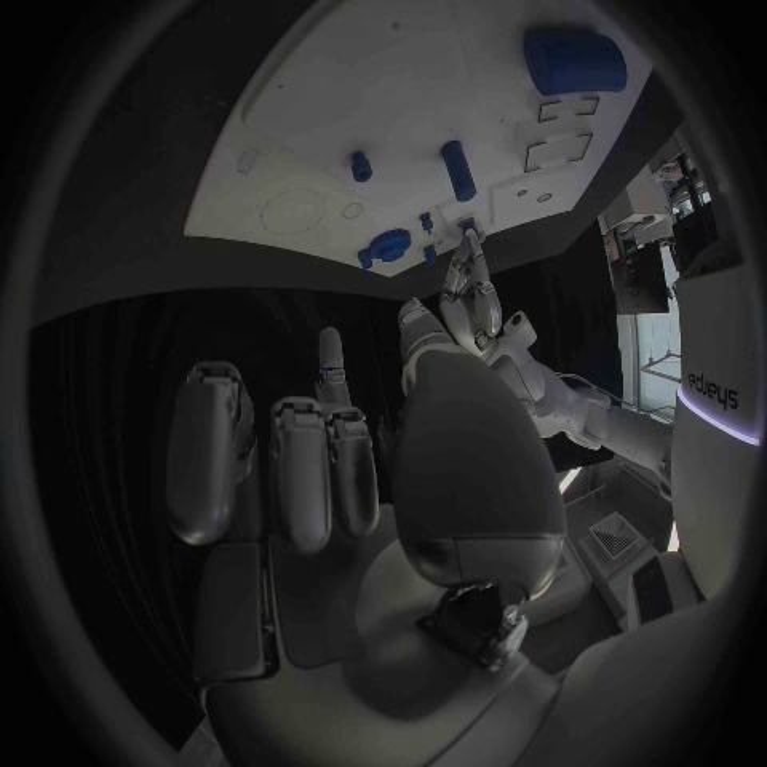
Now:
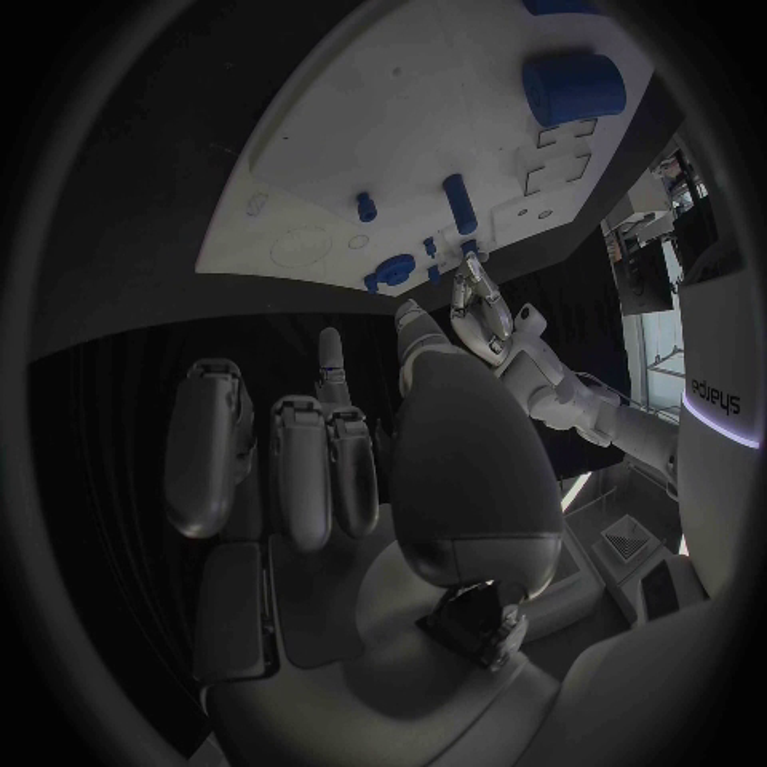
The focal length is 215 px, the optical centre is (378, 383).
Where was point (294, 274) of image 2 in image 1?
[286, 242]
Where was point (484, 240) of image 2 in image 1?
[483, 220]
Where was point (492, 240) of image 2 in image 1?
[490, 222]
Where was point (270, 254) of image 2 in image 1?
[261, 219]
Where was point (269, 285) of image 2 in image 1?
[259, 254]
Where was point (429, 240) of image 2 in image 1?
[425, 215]
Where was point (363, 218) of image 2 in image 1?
[358, 177]
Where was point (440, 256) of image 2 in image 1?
[436, 234]
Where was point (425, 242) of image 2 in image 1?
[422, 217]
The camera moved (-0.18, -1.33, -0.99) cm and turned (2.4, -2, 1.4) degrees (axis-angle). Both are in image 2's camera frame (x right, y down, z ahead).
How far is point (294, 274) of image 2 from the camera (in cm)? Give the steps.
Same point in image 1: (286, 242)
Lens distortion: too large to triangulate
Estimated depth ≈ 23.1 cm
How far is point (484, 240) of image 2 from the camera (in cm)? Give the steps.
Same point in image 1: (483, 220)
Lens distortion: too large to triangulate
Estimated depth ≈ 28.4 cm
